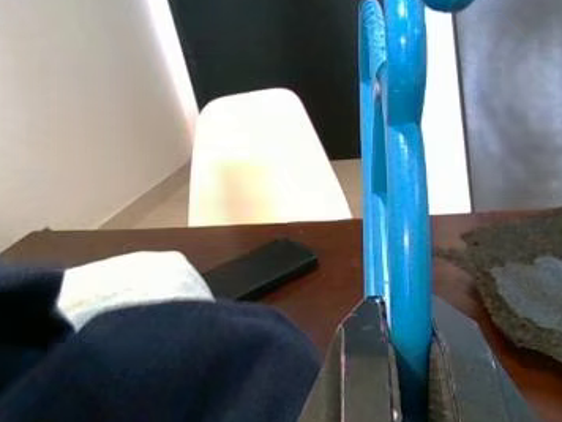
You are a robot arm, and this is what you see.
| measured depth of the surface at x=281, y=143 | 1152 mm |
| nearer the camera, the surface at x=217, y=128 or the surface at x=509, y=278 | the surface at x=509, y=278 |
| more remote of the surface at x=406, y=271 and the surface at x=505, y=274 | the surface at x=505, y=274 |
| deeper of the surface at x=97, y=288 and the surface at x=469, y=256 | the surface at x=469, y=256 |
